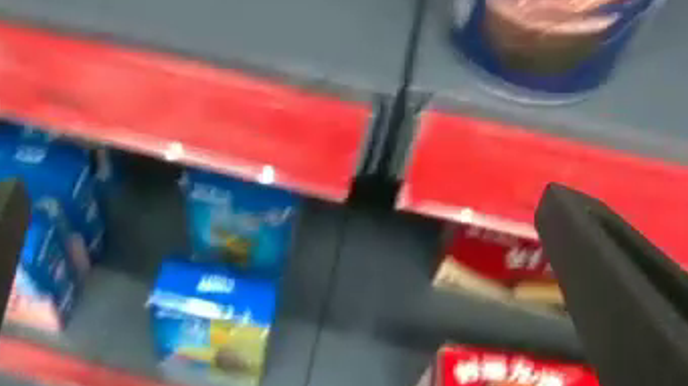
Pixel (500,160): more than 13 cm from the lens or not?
yes
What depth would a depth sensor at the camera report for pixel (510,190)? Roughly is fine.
~27 cm
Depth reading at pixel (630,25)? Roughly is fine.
~25 cm
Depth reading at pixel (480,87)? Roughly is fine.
~27 cm
